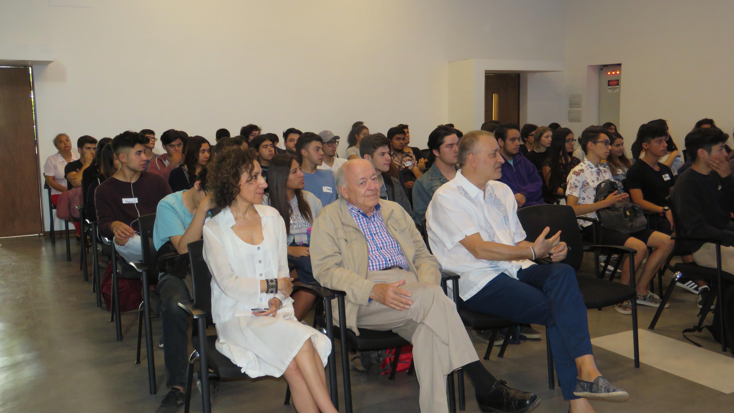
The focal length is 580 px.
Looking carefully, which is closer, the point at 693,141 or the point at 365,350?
the point at 365,350

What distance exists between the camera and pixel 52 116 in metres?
7.65

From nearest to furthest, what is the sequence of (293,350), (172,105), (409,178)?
(293,350)
(409,178)
(172,105)

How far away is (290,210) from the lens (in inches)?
141

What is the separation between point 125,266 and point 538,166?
4518mm

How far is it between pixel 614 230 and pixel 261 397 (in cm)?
289

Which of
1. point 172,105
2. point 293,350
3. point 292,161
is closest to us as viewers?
point 293,350

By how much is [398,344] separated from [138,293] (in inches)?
104

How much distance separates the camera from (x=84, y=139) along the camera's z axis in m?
6.92

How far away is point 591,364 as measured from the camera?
2500 millimetres

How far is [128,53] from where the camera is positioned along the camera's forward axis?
26.1 feet

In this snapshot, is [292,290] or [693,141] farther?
[693,141]

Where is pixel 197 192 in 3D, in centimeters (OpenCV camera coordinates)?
(-96, -8, 326)

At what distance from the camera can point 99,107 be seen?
7.84m

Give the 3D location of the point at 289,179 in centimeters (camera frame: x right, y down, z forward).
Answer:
(-47, -16, 355)

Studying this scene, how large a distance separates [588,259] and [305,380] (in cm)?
427

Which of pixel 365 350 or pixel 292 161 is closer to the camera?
pixel 365 350

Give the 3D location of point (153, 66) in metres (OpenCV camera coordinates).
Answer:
(-3.00, -1.97, 8.12)

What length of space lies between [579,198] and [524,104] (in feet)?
23.5

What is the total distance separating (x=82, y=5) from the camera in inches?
301

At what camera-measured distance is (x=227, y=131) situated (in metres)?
7.85

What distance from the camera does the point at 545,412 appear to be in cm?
271

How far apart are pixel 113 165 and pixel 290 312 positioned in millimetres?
3196
